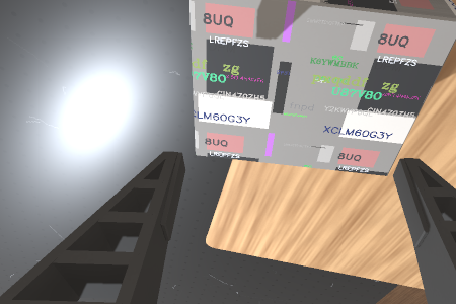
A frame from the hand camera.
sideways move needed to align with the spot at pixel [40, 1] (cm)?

11.6 centimetres left

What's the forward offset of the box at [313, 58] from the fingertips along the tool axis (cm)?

3.0 centimetres

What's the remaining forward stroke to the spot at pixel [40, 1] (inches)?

3.1 inches

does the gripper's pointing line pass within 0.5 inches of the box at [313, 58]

nope

